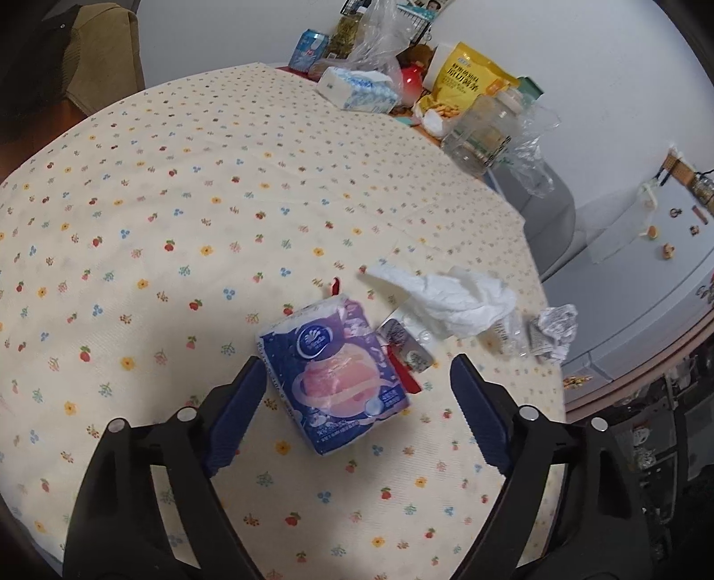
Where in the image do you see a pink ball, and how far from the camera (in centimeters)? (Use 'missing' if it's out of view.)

missing

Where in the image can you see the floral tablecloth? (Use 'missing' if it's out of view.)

(178, 223)

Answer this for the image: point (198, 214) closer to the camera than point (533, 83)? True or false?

true

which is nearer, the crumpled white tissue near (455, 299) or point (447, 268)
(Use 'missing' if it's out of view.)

The crumpled white tissue near (455, 299) is closest.

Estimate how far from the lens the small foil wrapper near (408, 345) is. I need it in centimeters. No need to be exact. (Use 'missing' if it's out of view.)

17 cm from the camera.

